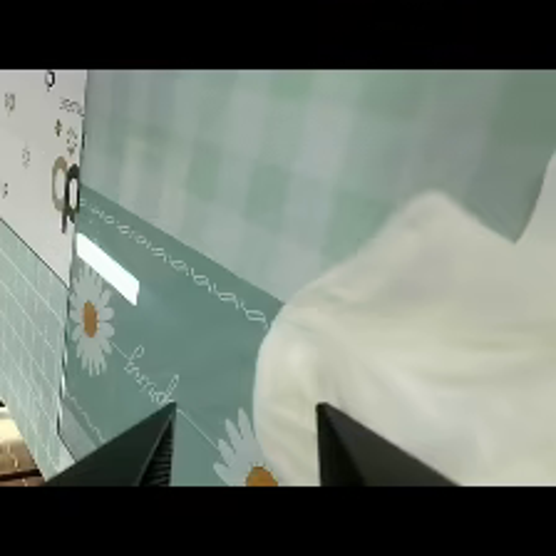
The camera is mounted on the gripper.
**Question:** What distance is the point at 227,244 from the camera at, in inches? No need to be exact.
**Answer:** 16 in.

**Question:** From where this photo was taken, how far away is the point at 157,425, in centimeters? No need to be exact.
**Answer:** 17 cm.

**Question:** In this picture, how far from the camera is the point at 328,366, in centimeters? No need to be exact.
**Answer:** 33 cm.

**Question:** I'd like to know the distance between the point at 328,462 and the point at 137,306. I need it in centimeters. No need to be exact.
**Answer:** 38 cm.

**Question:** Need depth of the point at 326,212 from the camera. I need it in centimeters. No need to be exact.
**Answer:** 32 cm.

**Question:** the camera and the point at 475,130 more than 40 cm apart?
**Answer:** No.

